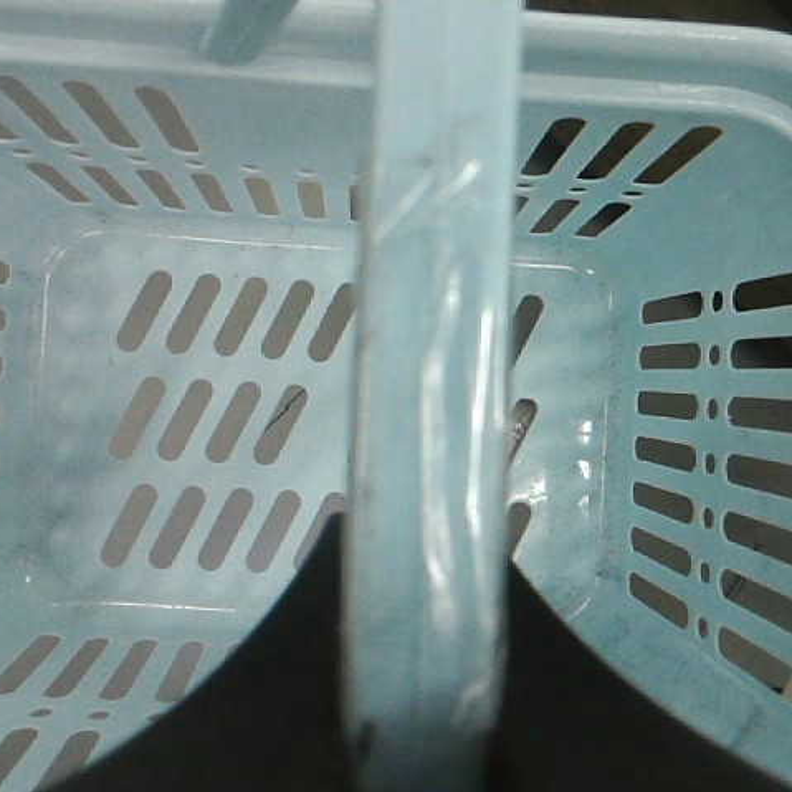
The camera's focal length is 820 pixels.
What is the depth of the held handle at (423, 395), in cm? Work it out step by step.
True span ≈ 1.5 cm
Opposite edges: (354, 394), (508, 398)
Span in the image = sqrt((508 - 354)^2 + (398 - 394)^2) = 154 px
Depth = focal length * true span / span in the image = 820 * 1.5 / 154 = 8.0 cm
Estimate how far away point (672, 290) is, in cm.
26.8
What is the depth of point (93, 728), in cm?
24.1
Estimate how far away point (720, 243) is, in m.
0.23
